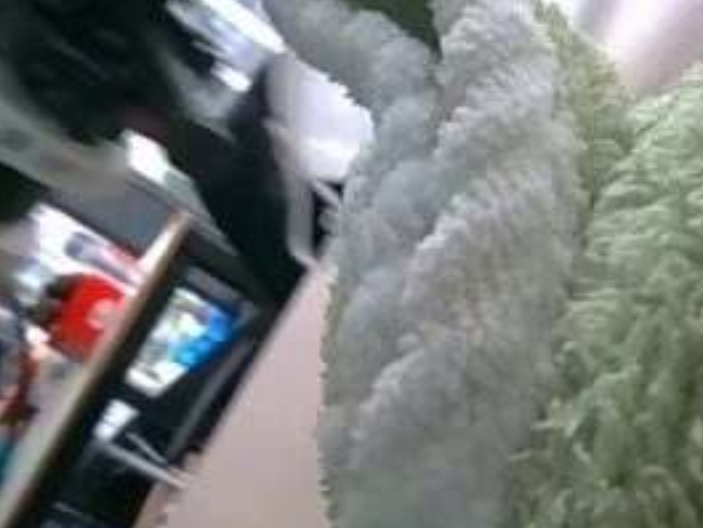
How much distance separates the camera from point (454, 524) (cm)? 5.9 centimeters.
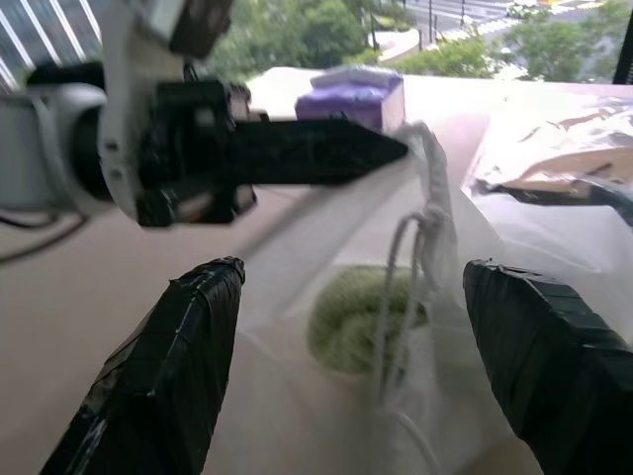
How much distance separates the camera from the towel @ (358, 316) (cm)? 21.3 centimeters.
